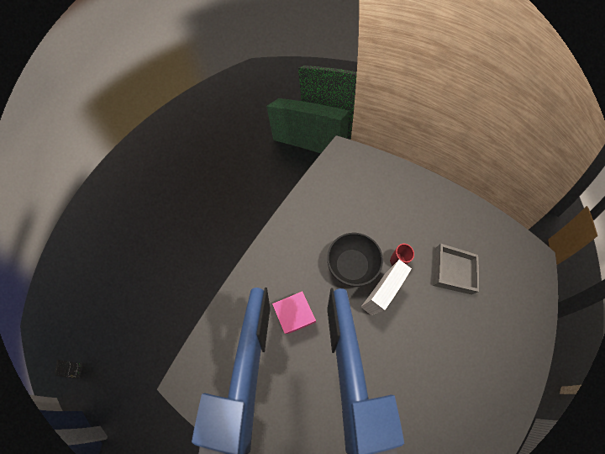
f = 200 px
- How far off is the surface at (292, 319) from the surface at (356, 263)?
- 0.133 m
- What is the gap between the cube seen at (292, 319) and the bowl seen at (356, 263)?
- 0.048 m
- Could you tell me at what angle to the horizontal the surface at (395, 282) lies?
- 0 degrees
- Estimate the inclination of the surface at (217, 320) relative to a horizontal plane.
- 0 degrees
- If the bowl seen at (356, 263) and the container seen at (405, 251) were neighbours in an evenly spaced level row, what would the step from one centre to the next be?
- 0.080 m
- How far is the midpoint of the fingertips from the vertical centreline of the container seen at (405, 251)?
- 0.170 m
